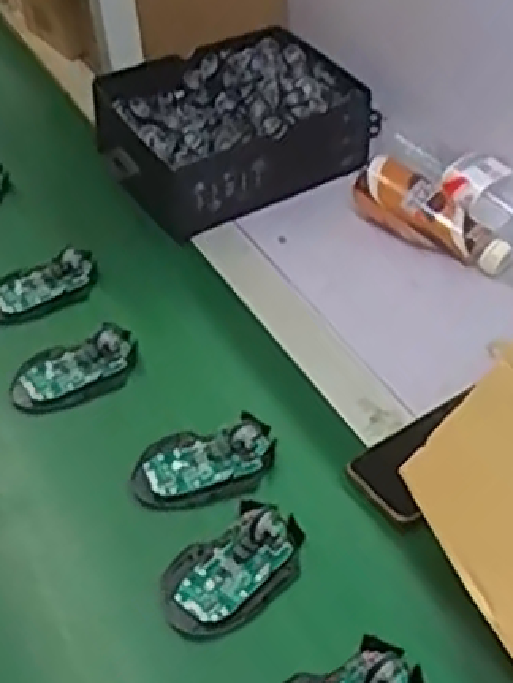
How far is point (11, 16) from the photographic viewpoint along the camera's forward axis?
136.1 cm

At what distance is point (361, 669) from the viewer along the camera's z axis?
631 millimetres

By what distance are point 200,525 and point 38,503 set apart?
138 millimetres

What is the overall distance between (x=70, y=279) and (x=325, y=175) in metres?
0.28

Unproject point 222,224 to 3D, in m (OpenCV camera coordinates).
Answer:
(-0.034, -0.114, 0.980)

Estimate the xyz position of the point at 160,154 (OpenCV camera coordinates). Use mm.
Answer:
(-94, -183, 982)

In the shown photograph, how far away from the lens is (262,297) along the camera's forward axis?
92.6cm

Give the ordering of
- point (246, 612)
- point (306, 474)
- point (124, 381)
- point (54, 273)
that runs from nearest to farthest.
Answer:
point (246, 612)
point (306, 474)
point (124, 381)
point (54, 273)

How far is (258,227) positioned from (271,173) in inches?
2.14

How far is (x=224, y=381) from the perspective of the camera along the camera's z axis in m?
0.83

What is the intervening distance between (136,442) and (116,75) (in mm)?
428

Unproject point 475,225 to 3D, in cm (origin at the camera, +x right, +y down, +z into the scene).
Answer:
(20.0, -10.4, 91.6)

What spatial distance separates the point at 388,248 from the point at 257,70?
0.828ft

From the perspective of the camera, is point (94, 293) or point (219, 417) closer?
point (219, 417)

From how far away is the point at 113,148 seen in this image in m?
1.02

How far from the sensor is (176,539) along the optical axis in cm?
72.3

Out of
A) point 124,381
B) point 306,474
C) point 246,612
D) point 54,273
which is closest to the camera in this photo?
point 246,612

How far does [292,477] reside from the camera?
759 millimetres

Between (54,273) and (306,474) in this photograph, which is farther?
(54,273)

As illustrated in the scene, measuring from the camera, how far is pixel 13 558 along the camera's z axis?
28.60 inches

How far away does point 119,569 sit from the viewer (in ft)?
2.32

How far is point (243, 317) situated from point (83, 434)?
0.19m

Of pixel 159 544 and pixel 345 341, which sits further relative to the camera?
pixel 345 341
